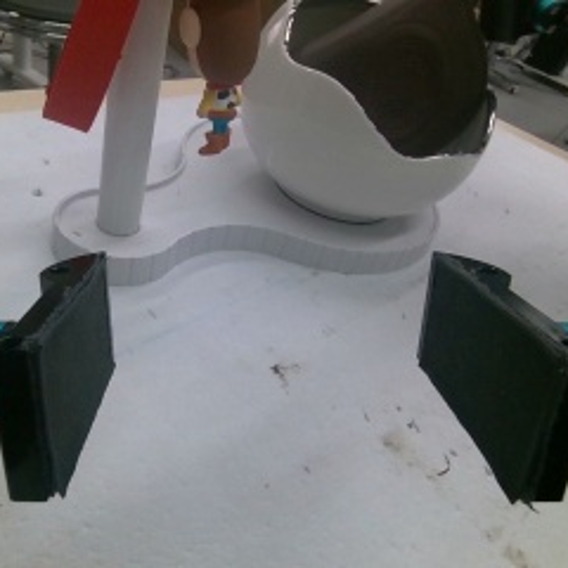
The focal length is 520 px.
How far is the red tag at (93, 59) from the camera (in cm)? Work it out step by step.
Physical span ≈ 1.8 cm
Opposite edges: (62, 48), (115, 68)
Span in pixels = √((115 - 62)² + (68 - 48)²) = 57 px
Depth = focal length · physical span / span in pixels = 520 · 1.8 / 57 = 16.4 cm
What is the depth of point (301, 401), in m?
0.202
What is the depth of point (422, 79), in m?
0.261
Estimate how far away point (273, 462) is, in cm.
17.7
